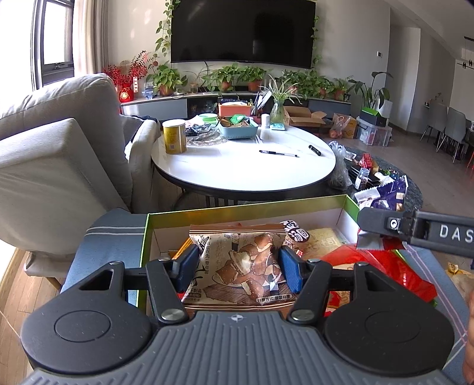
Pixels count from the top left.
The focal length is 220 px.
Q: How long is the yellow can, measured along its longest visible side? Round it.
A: 13 centimetres
